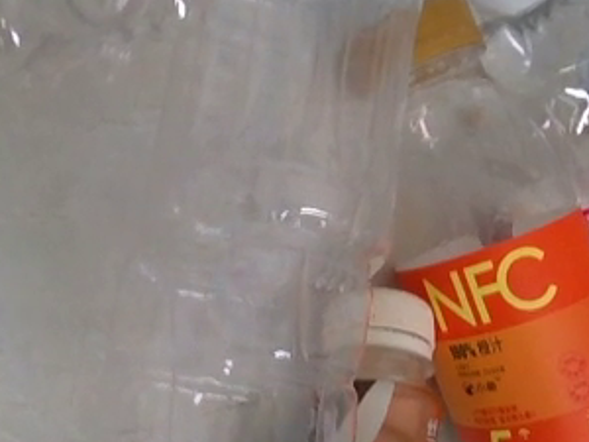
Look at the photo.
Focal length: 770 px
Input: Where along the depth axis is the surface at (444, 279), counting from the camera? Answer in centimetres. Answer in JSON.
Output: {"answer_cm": 22.5}
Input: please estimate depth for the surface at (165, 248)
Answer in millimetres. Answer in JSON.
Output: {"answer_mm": 204}
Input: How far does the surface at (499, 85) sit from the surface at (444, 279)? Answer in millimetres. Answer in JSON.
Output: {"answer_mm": 69}
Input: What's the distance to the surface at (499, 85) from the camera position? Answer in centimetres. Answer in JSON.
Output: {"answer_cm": 25.3}
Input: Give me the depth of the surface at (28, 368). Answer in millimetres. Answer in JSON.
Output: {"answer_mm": 177}
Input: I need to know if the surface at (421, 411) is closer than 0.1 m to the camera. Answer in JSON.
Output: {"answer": false}
